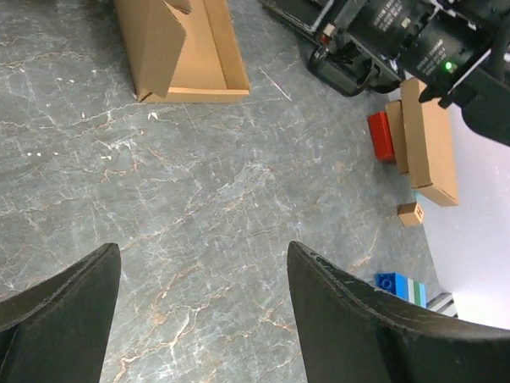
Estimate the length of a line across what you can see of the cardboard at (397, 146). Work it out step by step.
Physical size: about 12.7 cm
Edge pixels: (392, 102), (401, 172)
Size in the image = sqrt((401 - 392)^2 + (172 - 102)^2) = 71 px
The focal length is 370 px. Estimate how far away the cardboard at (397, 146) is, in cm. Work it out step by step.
Depth = focal length * physical size / size in the image = 370 * 12.7 / 71 = 66.2 cm
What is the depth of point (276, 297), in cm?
42.6
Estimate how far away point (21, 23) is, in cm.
30.7
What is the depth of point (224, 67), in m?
0.45
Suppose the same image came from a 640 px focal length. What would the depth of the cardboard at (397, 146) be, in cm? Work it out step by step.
Depth = focal length * physical size / size in the image = 640 * 12.7 / 71 = 114.5 cm
